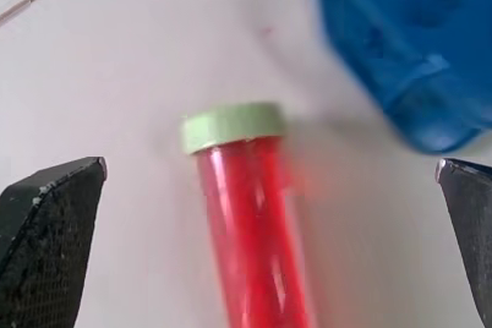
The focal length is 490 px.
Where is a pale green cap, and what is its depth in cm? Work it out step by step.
Pixel: (230, 124)
Endpoints: (183, 134), (282, 114)
Span in pixels = sqrt((282 - 183)^2 + (134 - 114)^2) = 101 px
Physical span ≈ 3.5 cm
Depth = focal length * physical span / span in pixels = 490 * 3.5 / 101 = 17.0 cm
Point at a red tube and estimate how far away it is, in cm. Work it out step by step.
Pixel: (241, 173)
Endpoints: (224, 295), (305, 280)
Span in pixels = sqrt((305 - 224)^2 + (295 - 280)^2) = 82 px
Physical span ≈ 2.8 cm
Depth = focal length * physical span / span in pixels = 490 * 2.8 / 82 = 16.7 cm
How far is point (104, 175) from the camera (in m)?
0.10
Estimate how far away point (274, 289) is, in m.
0.16
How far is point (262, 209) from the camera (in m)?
0.16
